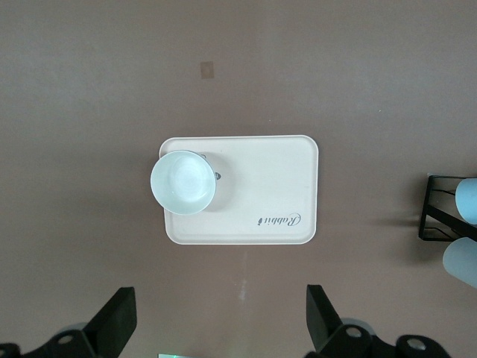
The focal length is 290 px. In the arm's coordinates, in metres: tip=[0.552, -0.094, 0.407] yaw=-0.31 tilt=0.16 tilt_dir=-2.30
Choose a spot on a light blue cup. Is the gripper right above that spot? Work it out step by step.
Light blue cup: at (184, 178)
Going straight down, the gripper lands at: (249, 164)
Error right in the image ≈ -0.126 m
Error up in the image ≈ -0.025 m
Image right, in the arm's axes = (cos(yaw), sin(yaw)) = (cos(-0.31), sin(-0.31)) = (0.952, -0.305)
Image up, in the arm's axes = (-sin(yaw), cos(yaw)) = (0.305, 0.952)
Move = error right × image right + error up × image up = -0.126 × (0.952, -0.305) + (-0.025) × (0.305, 0.952) = (-0.128, 0.015) m
Target = tip + move = (0.552, -0.094) + (-0.128, 0.015) = (0.424, -0.079) m
Distance to move = √((-0.128)² + 0.015²) = 0.129 m
Lined up (within 0.02 m)? 0.129 ≥ 0.02, so no
